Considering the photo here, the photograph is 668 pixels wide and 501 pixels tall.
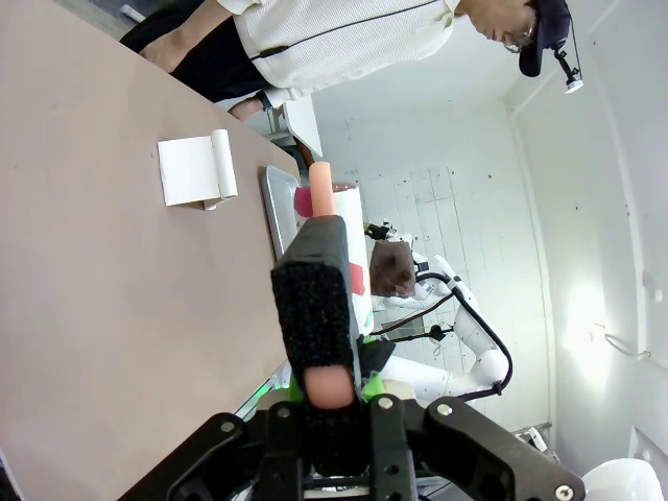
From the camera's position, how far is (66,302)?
30.7 cm

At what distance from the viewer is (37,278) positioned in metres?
0.27

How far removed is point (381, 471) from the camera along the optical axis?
0.08 m

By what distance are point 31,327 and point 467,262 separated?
3995 millimetres

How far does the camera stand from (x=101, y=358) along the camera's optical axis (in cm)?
34.2

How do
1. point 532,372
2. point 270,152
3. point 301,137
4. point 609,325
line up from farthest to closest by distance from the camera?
1. point 532,372
2. point 609,325
3. point 301,137
4. point 270,152

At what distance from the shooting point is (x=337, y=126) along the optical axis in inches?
158.57

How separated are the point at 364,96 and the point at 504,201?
185.7cm

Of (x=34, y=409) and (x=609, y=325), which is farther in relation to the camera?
(x=609, y=325)

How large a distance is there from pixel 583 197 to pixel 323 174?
306.8 cm

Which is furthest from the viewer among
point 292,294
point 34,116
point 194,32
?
point 194,32

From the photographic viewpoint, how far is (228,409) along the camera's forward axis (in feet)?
1.91

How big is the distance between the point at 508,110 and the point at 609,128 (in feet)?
6.42

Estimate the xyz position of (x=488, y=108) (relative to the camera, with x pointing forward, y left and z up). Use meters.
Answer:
(3.701, -1.635, 1.788)

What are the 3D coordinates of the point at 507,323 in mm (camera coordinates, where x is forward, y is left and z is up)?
(3879, -1846, -592)

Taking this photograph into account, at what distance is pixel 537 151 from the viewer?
10.612 feet

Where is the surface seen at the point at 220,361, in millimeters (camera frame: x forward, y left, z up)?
(595, 201, -154)

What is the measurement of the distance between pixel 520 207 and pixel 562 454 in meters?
2.93

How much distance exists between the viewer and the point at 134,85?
45.2 cm

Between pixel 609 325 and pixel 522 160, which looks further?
pixel 522 160

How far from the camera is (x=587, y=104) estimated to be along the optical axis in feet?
6.80

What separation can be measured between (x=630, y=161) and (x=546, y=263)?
6.711 feet

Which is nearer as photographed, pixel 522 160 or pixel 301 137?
pixel 301 137
